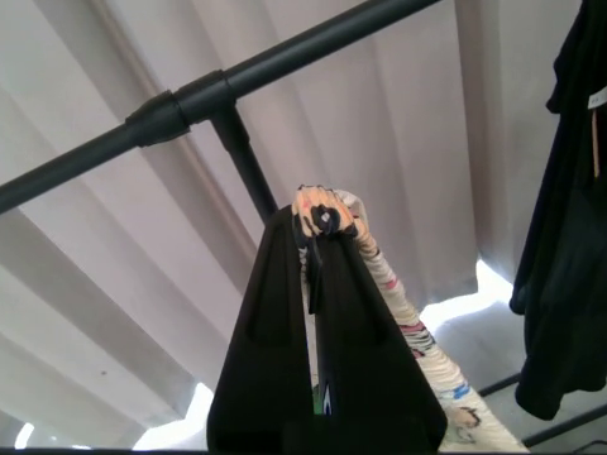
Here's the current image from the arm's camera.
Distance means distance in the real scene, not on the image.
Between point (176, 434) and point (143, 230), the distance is 0.78m.
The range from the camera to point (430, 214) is 1.01m.
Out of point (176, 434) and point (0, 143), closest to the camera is point (0, 143).
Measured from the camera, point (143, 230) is 0.83m away.
